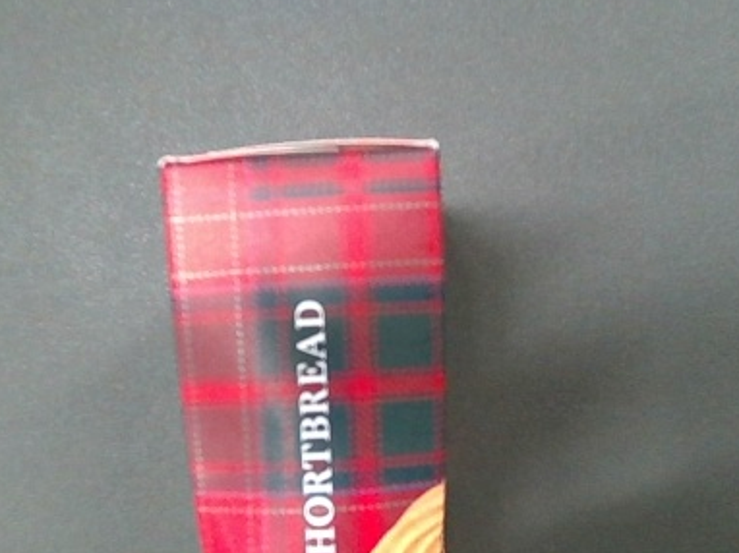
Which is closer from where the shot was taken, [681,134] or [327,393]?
[327,393]

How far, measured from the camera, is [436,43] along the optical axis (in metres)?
0.208

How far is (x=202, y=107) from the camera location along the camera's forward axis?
0.214 m

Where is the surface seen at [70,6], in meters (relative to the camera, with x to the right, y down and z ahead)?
(-0.082, -0.074, 0.217)

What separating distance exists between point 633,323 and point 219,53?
5.33 inches

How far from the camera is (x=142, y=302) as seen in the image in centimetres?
21.5

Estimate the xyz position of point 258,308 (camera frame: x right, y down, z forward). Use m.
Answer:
(-0.015, 0.005, 0.103)

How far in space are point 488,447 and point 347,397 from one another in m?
0.114

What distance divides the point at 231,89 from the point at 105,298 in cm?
6.8

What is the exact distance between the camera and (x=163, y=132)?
0.215 meters

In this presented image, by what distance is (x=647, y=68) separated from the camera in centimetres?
20.3

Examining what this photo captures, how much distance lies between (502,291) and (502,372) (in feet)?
0.074

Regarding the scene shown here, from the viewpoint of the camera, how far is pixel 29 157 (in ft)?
0.716

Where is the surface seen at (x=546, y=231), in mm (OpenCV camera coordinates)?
(48, -12, 205)

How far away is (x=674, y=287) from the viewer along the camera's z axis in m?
0.202

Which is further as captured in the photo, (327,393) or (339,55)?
(339,55)

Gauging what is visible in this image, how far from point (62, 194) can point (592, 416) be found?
0.528 ft

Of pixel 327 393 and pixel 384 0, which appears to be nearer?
pixel 327 393

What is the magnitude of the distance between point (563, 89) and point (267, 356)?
5.35 inches

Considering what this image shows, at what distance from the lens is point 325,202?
102 millimetres

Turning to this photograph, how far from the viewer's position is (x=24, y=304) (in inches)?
8.60
